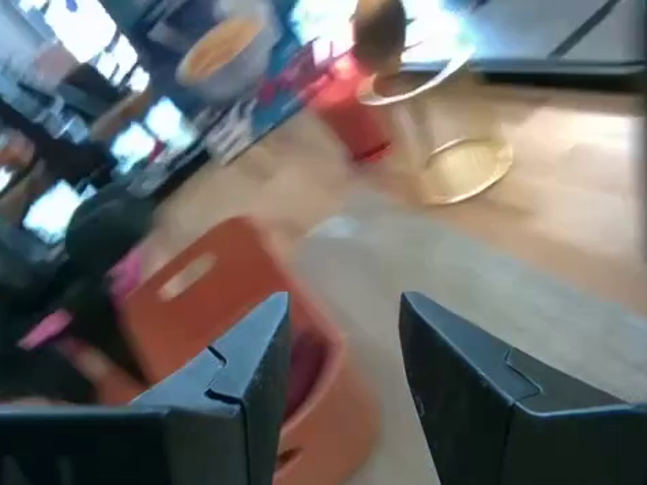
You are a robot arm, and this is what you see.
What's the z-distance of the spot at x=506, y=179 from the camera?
Around 12.3 inches
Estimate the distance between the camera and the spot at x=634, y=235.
Around 9.4 inches
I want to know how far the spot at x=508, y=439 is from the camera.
Around 2.5 inches
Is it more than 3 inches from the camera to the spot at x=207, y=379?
No
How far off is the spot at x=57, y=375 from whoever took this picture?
Around 9.7 inches
